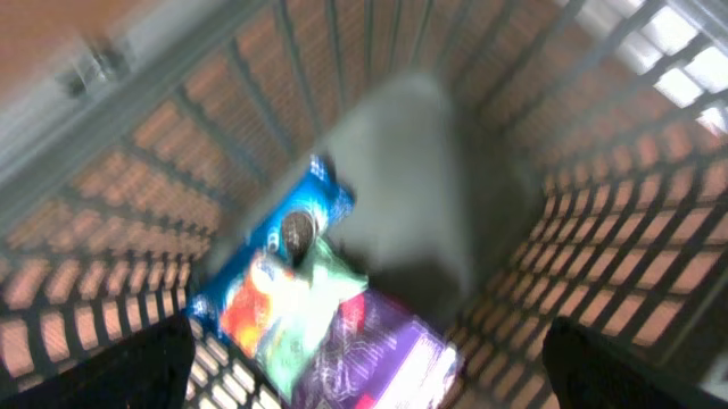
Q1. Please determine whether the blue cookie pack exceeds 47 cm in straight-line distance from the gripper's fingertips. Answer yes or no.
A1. No.

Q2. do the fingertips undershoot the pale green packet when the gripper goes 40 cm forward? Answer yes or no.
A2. No.

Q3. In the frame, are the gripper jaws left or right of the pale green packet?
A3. Right.

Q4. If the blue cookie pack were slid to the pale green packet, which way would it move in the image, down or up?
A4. Down.

